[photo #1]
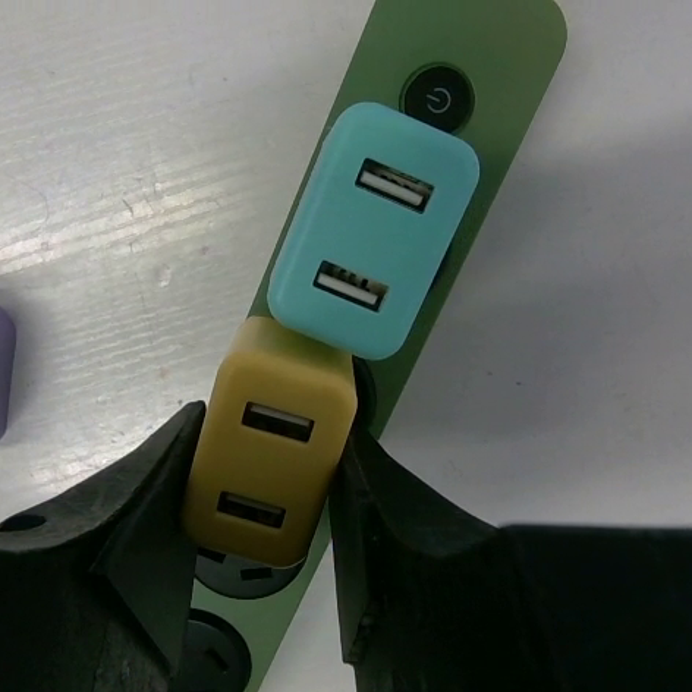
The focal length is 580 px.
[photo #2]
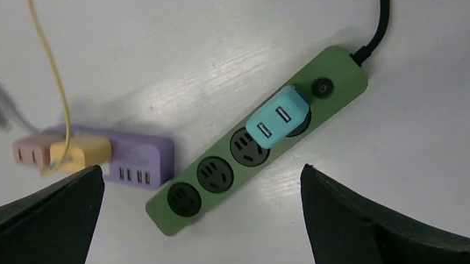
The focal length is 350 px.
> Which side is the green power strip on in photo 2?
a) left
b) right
b
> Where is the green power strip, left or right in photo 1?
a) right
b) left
a
